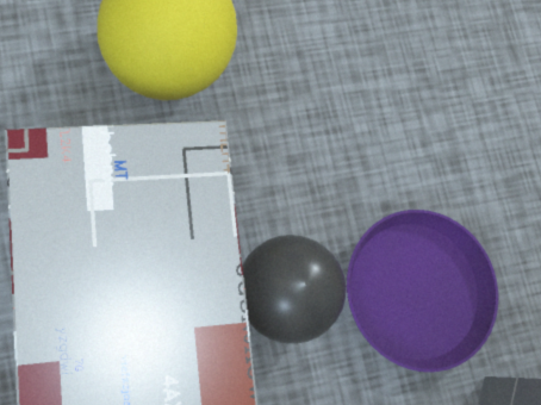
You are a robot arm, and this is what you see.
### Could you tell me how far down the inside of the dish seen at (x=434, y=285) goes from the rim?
approx. 0.3 inches

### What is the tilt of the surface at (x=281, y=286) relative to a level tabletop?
approx. 25 degrees

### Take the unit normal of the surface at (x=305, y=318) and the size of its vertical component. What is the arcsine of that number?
approx. 53 degrees

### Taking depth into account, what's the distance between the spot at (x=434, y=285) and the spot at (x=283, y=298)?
approx. 3.5 inches

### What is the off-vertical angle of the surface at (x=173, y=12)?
approx. 78 degrees

